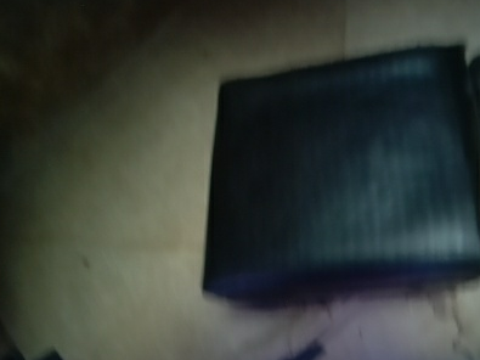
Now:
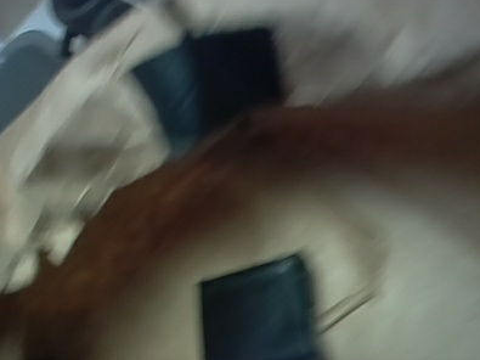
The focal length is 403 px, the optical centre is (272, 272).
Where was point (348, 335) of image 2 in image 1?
out of view
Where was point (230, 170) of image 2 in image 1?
out of view
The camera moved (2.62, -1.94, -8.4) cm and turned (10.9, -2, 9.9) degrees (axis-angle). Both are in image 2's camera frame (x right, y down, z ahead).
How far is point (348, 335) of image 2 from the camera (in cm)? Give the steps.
Same point in image 1: out of view, so can't triangulate
Depth ≈ 16.0 cm
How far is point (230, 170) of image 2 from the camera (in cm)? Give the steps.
Same point in image 1: out of view, so can't triangulate
Depth ≈ 18.6 cm
